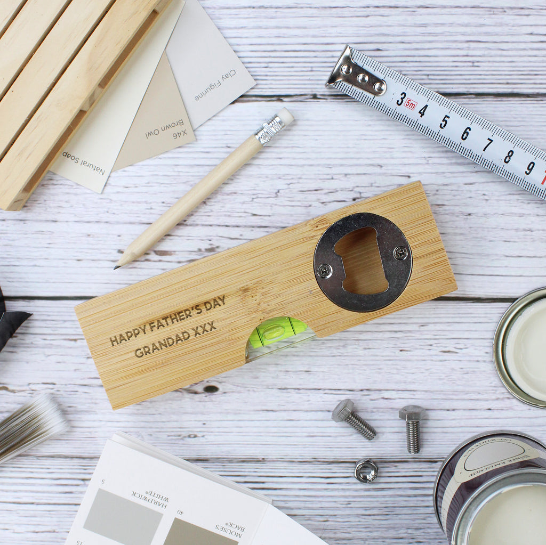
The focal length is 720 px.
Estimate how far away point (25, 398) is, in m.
0.309
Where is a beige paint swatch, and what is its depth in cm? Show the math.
Position in the image: (157, 120)
Opposite edges: (137, 162), (168, 59)
Apparent size = √((168 - 137)² + (162 - 59)²) = 108 px
Real size ≈ 4.4 cm
Distance = focal length × real size / apparent size = 720 × 4.4 / 108 = 29.3 cm
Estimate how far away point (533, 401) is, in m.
0.304
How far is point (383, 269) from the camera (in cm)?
28.6
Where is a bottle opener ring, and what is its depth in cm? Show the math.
Position in the image: (388, 260)
Opposite edges: (316, 281), (408, 244)
Apparent size = √((408 - 316)² + (281 - 244)²) = 99 px
Real size ≈ 3.9 cm
Distance = focal length × real size / apparent size = 720 × 3.9 / 99 = 28.4 cm
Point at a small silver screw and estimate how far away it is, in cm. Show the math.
Position in the image: (353, 419)
Opposite edges: (336, 405), (374, 436)
Apparent size = √((374 - 336)² + (436 - 405)²) = 49 px
Real size ≈ 2.0 cm
Distance = focal length × real size / apparent size = 720 × 2.0 / 49 = 29.4 cm
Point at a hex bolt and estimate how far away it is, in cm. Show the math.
Position in the image: (412, 426)
Opposite edges: (411, 405), (414, 453)
Apparent size = √((414 - 411)² + (453 - 405)²) = 48 px
Real size ≈ 2.0 cm
Distance = focal length × real size / apparent size = 720 × 2.0 / 48 = 30.0 cm
